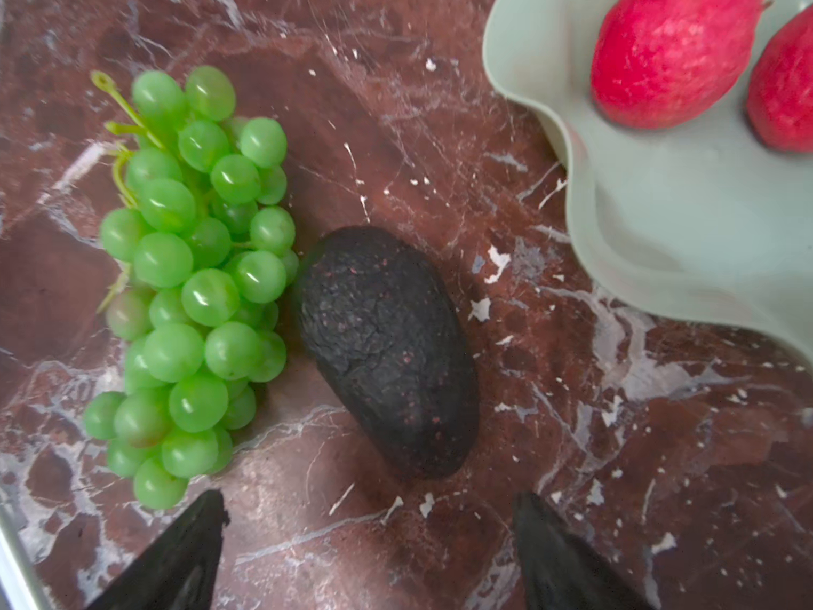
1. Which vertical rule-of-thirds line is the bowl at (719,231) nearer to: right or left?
Right.
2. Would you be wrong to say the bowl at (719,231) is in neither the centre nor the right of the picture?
Yes.
